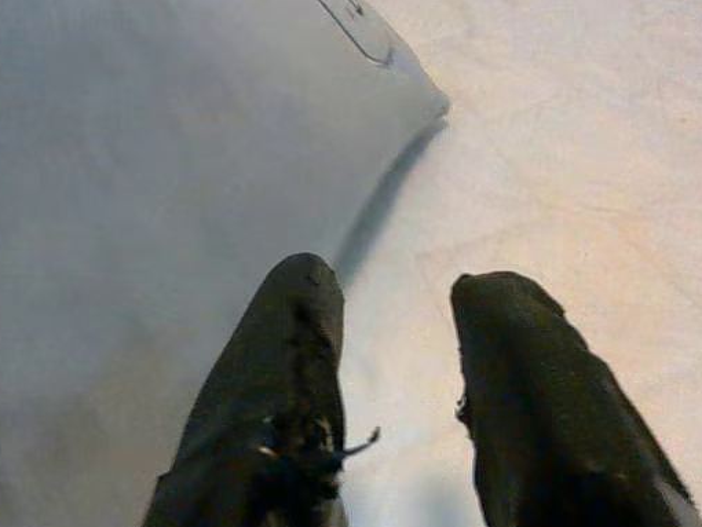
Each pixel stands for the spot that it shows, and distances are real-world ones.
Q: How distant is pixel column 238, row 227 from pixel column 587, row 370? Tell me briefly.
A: Roughly 13.6 centimeters in a straight line.
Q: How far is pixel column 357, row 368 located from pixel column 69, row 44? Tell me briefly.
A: Roughly 16.2 centimeters in a straight line.
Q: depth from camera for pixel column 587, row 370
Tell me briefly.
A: 6.8 centimeters, roughly.
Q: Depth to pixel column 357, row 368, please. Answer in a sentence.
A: It's 24.6 centimeters away.
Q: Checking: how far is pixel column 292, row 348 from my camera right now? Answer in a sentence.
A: The depth is 7.2 centimeters.
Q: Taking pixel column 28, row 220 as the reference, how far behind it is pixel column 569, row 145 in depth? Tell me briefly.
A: Something like 20.3 centimeters.
